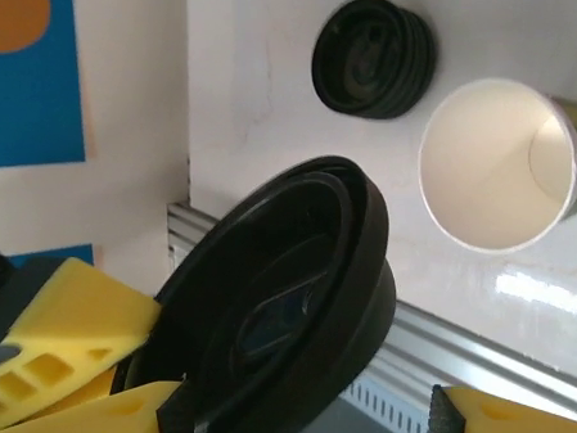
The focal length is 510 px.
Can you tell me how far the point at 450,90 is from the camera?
1.269ft

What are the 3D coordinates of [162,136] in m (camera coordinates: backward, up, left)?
(-0.809, 0.126, 0.199)

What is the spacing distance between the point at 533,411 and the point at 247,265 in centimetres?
10.2

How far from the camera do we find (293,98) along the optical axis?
0.544 metres

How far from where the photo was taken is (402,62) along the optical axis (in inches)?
14.09

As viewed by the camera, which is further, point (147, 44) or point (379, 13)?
point (147, 44)

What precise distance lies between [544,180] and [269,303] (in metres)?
0.262

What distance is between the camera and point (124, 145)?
0.773 m

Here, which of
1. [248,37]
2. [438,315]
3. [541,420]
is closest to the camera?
[541,420]

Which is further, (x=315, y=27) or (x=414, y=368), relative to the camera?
(x=315, y=27)

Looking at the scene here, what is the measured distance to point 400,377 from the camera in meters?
0.470

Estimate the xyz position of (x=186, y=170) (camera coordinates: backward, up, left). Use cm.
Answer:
(-84.7, 7.7, 16.8)

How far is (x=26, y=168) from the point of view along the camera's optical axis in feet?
2.286

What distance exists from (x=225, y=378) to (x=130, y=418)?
63 mm

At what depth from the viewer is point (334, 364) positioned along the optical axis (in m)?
0.098

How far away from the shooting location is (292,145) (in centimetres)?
55.6

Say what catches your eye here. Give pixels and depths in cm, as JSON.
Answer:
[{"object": "takeout coffee cup", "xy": [524, 161], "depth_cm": 33.9}]

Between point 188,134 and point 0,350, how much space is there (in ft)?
2.358
